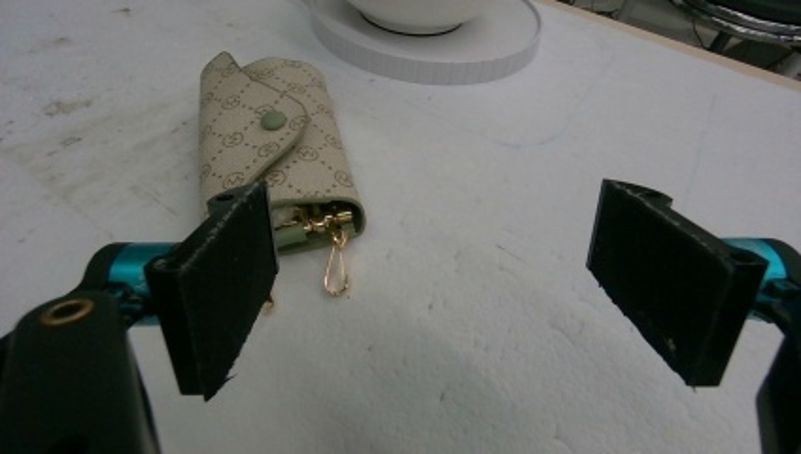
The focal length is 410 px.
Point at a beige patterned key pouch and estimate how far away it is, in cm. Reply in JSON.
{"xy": [271, 140], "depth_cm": 16.0}
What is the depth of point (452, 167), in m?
0.206
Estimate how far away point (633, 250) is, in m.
0.092
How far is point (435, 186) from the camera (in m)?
0.196
